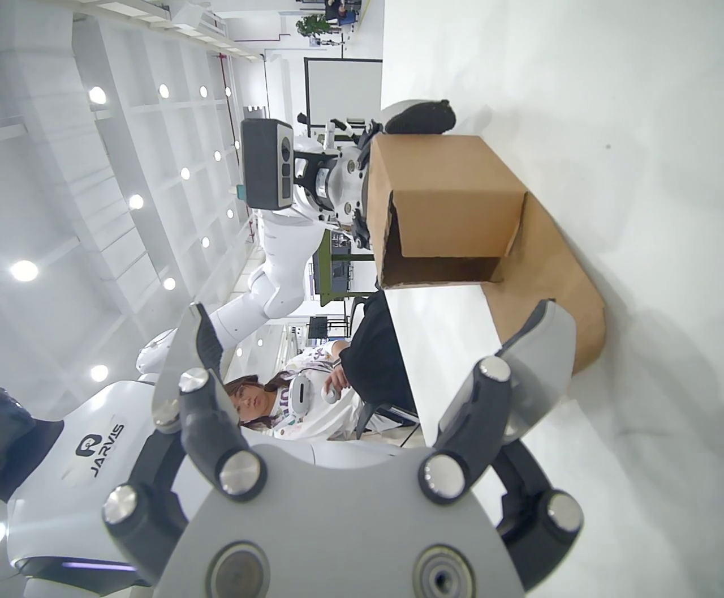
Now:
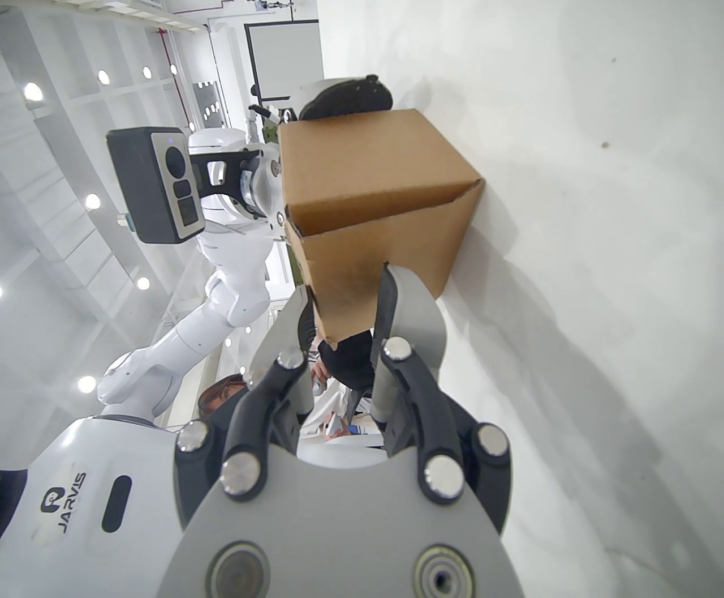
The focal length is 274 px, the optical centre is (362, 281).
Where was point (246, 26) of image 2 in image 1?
[305, 58]
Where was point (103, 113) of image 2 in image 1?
[159, 123]
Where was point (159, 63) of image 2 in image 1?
[215, 84]
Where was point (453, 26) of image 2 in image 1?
[514, 71]
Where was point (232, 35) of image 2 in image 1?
[285, 66]
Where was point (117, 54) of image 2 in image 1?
[178, 72]
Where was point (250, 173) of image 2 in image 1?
[327, 170]
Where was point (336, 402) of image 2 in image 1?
[347, 416]
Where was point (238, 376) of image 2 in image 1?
[254, 377]
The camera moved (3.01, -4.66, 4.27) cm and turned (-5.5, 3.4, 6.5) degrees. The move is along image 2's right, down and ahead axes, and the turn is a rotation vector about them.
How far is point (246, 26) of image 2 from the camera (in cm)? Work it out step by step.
Same point in image 1: (305, 58)
Lens distortion: too large to triangulate
Estimated depth ≈ 116.2 cm
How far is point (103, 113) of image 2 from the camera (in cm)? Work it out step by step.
Same point in image 1: (159, 123)
Lens distortion: too large to triangulate
Estimated depth ≈ 382.7 cm
